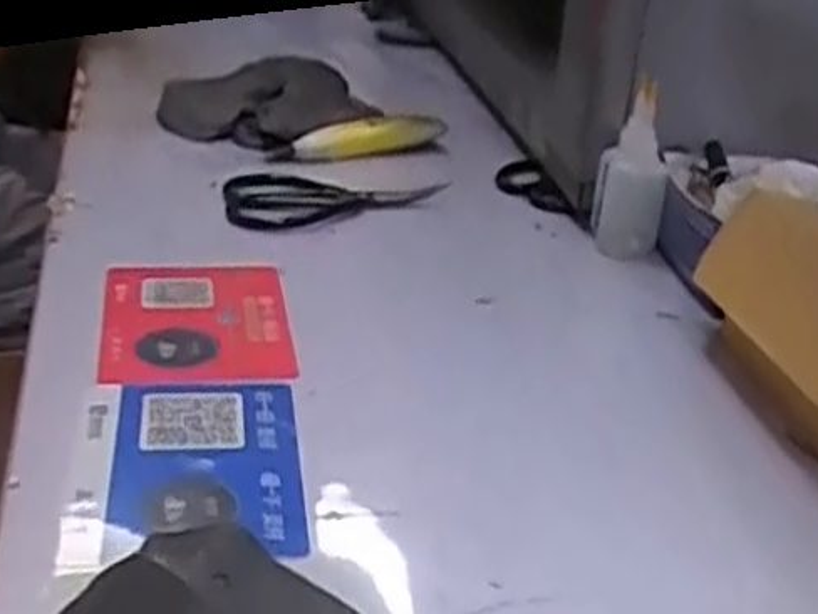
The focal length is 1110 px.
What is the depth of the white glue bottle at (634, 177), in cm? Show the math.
Edges: (647, 75), (618, 259)
Real span ≈ 14.3 cm
Apparent span = √((647 - 618)² + (259 - 75)²) = 186 px
Depth = focal length × real span / apparent span = 1110 × 14.3 / 186 = 85.3 cm
